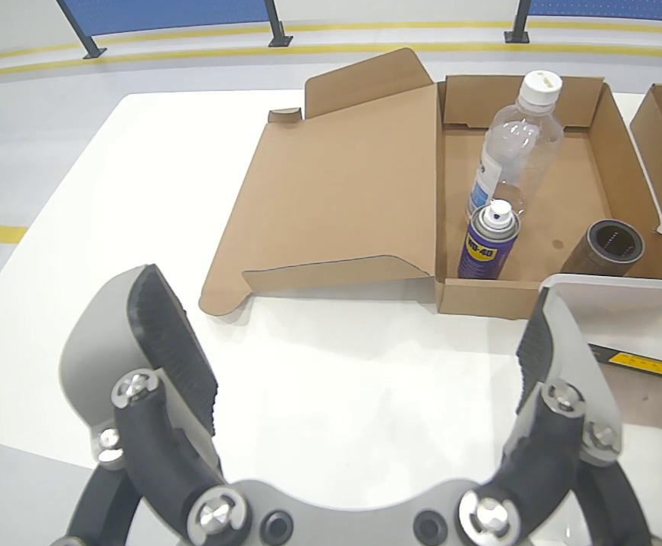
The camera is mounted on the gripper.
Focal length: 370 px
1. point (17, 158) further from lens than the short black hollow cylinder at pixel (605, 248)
yep
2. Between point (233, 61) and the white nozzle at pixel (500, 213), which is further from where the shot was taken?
point (233, 61)
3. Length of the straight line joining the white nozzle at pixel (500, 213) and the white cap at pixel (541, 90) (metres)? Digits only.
0.100
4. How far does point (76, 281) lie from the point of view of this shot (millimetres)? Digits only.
485
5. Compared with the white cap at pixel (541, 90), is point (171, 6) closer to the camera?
nope
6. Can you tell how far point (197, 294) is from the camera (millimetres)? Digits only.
443
